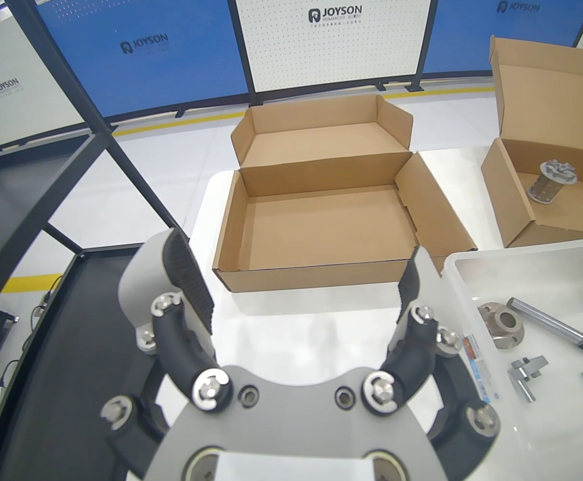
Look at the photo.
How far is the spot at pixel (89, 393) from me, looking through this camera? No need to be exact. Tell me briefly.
Roughly 44 cm.

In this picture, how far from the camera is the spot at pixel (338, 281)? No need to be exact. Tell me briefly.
The spot at pixel (338, 281) sits about 32 cm away.

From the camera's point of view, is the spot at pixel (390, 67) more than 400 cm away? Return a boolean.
false

